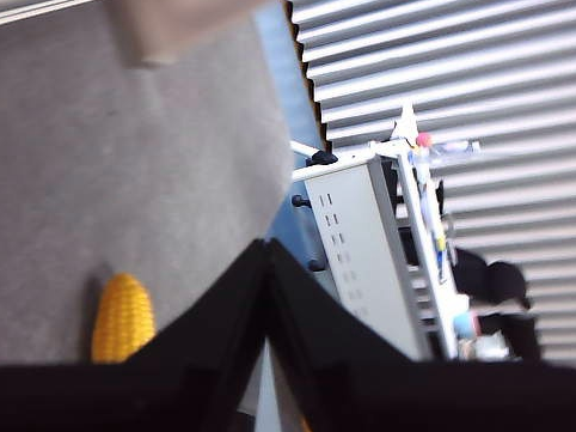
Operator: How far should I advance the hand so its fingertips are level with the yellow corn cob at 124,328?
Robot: That'd be 7.8 in.
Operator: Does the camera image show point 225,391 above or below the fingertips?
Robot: Point 225,391 appears below the fingertips in the camera image.
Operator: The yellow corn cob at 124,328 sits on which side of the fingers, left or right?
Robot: Left, as far as I can tell.
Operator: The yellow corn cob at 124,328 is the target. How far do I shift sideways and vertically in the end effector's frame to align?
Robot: You'd move 3.8 in to the left and 6.8 in down.
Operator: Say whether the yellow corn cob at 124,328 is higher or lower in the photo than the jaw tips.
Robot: In the photo, the yellow corn cob at 124,328 appears lower than the jaw tips.
